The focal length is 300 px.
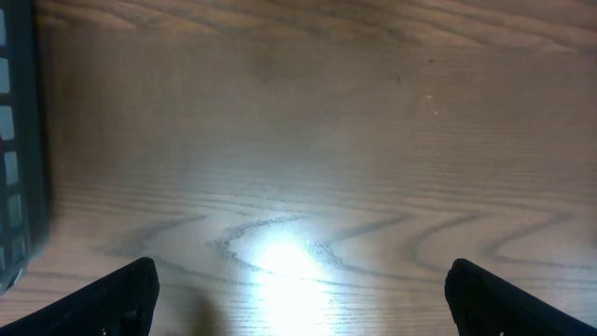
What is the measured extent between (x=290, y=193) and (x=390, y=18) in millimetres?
203

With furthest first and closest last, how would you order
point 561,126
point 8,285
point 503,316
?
1. point 561,126
2. point 8,285
3. point 503,316

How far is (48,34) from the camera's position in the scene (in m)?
0.280

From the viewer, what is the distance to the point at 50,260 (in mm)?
315

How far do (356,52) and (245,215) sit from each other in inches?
7.93

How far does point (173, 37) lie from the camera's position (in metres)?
0.288

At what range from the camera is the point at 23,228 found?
0.861 feet

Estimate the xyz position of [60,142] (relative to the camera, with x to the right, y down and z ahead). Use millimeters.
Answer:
(-239, -26, 296)

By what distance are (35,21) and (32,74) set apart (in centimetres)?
5.1

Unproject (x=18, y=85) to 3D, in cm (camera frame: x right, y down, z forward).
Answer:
(-23.7, -7.0, 25.1)

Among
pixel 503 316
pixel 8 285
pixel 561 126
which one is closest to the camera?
pixel 503 316

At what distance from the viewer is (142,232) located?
316mm

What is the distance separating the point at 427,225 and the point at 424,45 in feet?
0.628

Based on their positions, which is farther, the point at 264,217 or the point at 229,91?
the point at 264,217

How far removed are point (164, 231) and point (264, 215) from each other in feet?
0.349

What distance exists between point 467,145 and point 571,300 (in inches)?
9.49

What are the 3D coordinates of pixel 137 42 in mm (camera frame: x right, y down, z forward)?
(-157, -121, 287)

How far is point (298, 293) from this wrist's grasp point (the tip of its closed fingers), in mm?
266

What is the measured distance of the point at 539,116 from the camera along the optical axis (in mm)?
326

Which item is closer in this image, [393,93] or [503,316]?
[503,316]

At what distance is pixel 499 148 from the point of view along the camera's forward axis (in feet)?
1.078

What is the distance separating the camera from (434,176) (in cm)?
32.8

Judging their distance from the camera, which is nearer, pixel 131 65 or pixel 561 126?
pixel 131 65

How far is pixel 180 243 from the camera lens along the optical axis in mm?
321

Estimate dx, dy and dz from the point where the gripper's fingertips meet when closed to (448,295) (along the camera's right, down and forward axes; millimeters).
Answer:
(47, 6, 0)

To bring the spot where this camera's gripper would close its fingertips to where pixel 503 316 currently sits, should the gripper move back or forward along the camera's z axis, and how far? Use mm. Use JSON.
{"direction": "back", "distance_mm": 27}

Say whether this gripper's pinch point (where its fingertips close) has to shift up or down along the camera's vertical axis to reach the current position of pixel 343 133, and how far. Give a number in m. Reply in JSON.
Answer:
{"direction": "up", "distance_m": 0.071}
